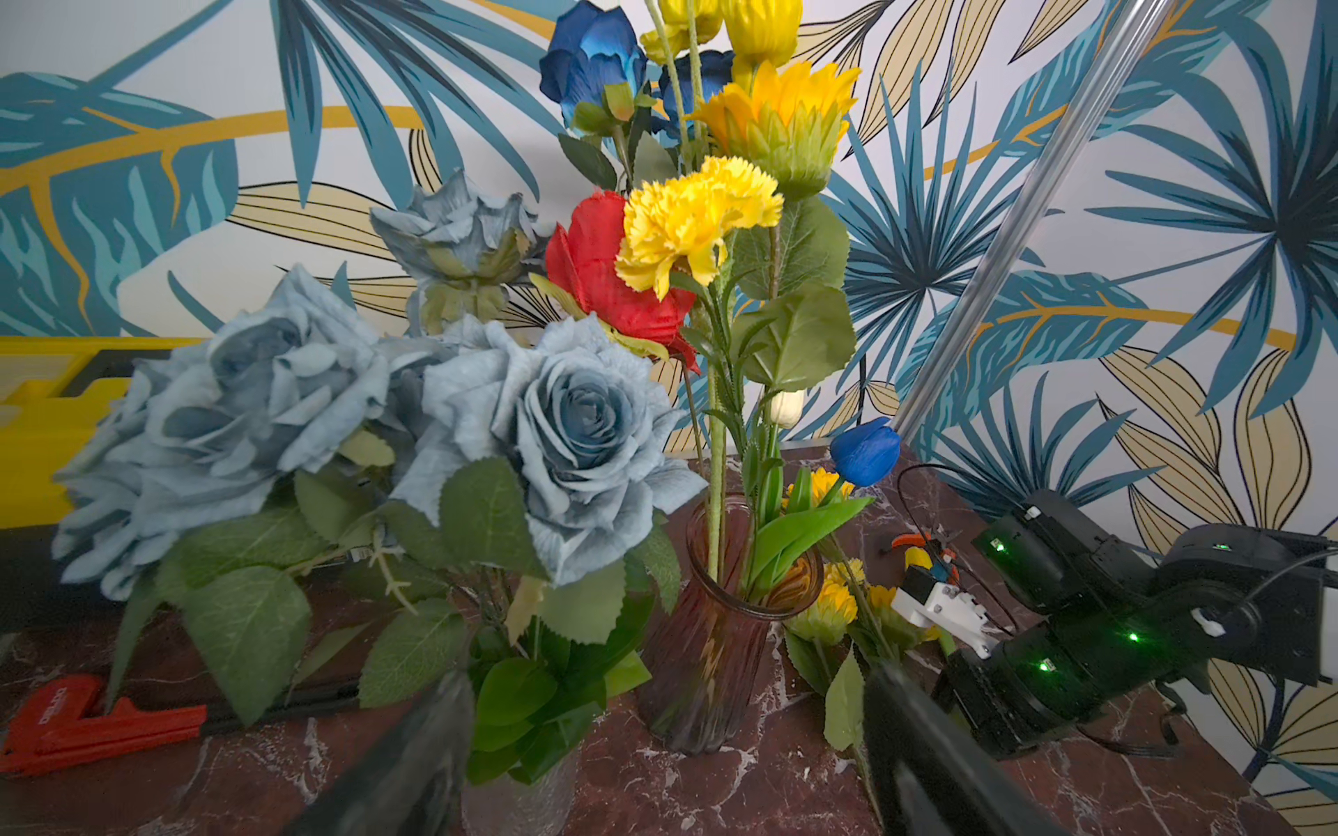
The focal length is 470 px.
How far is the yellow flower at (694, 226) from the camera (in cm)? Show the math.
True span: about 6.7 cm
Edge pixels: (617, 257), (775, 194)
Span in pixels = sqrt((775 - 617)^2 + (257 - 194)^2) = 170 px
Distance = focal length * true span / span in pixels = 470 * 6.7 / 170 = 18.5 cm
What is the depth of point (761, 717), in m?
0.46
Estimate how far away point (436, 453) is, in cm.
14.0
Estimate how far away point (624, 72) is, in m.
0.26
